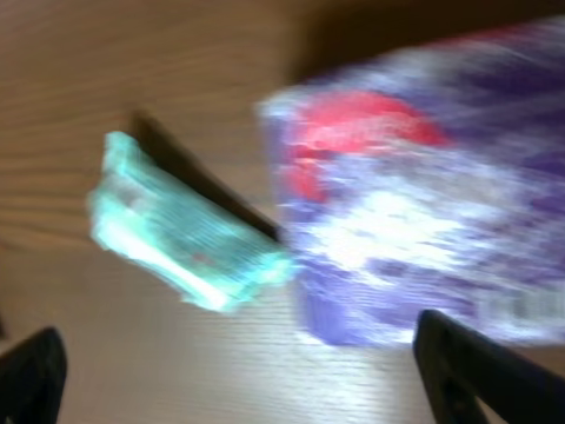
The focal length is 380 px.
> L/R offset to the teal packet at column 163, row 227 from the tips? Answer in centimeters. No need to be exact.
Around 4 cm to the left.
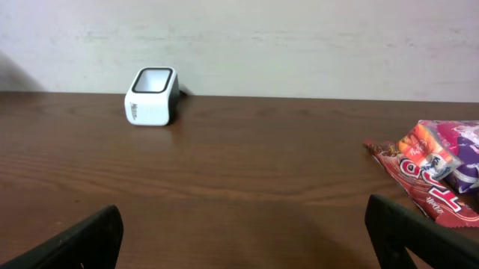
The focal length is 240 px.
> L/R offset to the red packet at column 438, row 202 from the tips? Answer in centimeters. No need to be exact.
Around 24 cm to the right.
